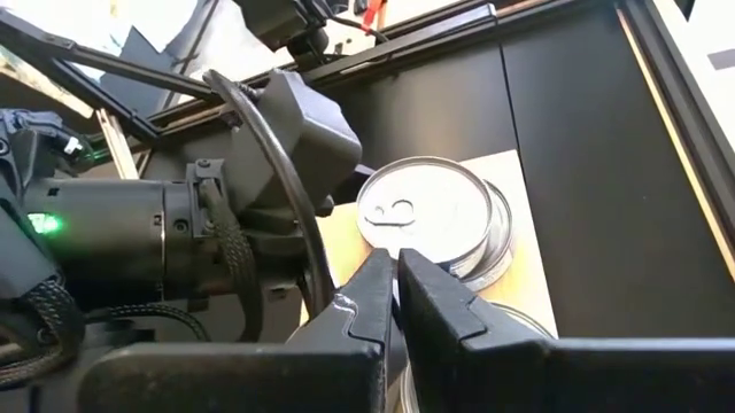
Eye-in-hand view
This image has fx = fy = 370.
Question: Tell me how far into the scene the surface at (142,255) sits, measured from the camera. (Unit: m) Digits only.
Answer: 0.155

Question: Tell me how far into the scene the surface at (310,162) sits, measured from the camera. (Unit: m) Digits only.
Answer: 0.162

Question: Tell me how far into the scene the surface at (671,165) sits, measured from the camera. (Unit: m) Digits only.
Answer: 0.306

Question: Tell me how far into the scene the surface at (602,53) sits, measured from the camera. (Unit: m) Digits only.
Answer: 0.388

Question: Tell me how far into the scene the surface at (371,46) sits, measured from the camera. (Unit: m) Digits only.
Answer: 0.514

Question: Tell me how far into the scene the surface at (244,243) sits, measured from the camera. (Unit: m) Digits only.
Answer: 0.167

